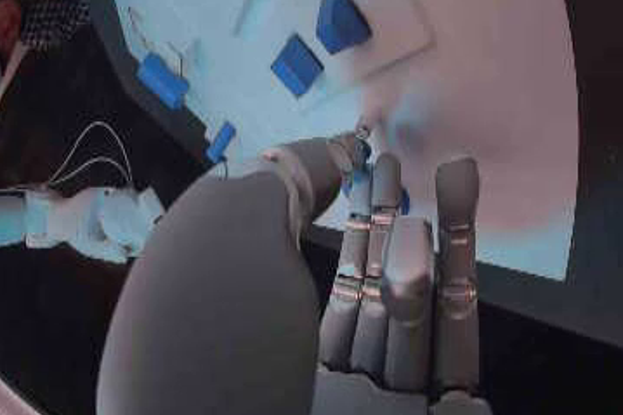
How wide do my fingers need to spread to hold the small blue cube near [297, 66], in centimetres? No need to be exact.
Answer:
2 centimetres.
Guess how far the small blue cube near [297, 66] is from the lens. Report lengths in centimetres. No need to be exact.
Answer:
11 centimetres.
